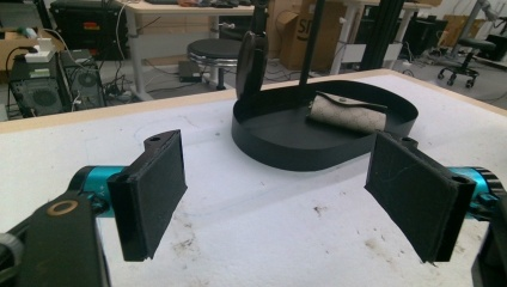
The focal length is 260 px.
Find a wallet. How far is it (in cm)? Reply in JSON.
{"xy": [358, 116], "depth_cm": 35.8}
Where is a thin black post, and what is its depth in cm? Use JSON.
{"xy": [377, 52], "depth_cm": 138.3}
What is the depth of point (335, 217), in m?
0.234
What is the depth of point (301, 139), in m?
0.339
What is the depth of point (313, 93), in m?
0.445
